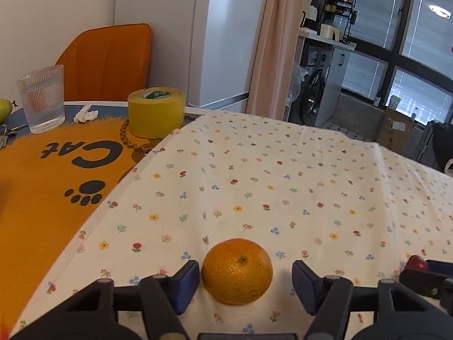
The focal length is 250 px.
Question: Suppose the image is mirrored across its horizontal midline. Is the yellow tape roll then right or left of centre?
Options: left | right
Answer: left

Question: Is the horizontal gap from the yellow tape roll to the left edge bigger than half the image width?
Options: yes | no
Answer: no

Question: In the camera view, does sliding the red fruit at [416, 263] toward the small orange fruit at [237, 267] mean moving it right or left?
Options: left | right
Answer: left

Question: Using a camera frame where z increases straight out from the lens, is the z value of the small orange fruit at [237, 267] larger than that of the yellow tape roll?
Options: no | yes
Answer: no

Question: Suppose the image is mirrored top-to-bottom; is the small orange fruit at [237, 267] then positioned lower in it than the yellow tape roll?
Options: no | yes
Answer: no

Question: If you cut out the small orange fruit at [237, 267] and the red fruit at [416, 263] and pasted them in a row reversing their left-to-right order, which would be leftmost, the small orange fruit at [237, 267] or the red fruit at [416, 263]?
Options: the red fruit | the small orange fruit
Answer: the red fruit

